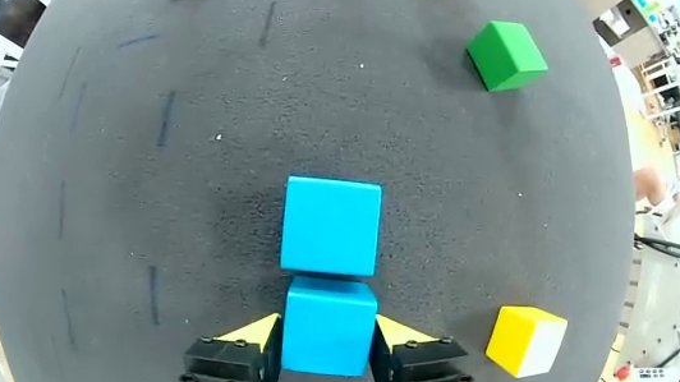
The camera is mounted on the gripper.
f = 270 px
Input: Is the claim 'the yellow cube at column 527, row 335 is not on the left side of the photo' correct?
Output: Yes.
Input: If the arm slides the green cube at column 508, row 58 to the right in the image, does that move it away from or toward the blue cube at column 331, row 216?
Output: Away from.
Input: To avoid crossing, the arm entering from the image's right edge should take which object, the blue cube at column 331, row 216 or the yellow cube at column 527, row 335?
Output: The yellow cube.
Input: Would pulling the green cube at column 508, row 58 to the left bring it closer to the centre of the photo?
Output: Yes.
